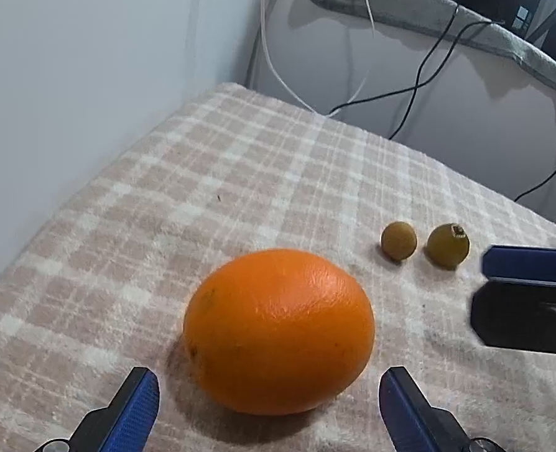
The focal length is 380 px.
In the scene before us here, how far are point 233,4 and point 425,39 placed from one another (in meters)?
0.281

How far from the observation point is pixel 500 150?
542mm

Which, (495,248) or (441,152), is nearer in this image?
(495,248)

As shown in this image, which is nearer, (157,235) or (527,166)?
(157,235)

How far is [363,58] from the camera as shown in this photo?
1.711ft

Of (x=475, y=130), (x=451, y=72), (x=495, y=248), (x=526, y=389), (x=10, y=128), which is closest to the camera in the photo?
(x=10, y=128)

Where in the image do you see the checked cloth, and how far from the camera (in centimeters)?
[277, 171], 29.9 centimeters

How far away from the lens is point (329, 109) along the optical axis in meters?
0.580

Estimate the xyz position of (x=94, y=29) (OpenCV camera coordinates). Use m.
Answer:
(-0.100, -0.113, 0.176)

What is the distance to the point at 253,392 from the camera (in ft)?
0.380

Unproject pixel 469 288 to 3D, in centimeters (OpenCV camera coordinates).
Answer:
(14.2, 4.3, 25.4)

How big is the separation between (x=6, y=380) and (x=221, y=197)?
173mm

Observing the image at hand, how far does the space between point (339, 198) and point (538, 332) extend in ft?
0.725

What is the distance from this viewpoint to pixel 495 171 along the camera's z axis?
0.565 meters

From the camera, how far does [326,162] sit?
335mm

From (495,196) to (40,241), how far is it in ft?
1.503

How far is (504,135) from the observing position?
1.729ft

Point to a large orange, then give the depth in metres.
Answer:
(278, 331), 0.115 metres

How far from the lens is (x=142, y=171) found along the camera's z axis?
254mm
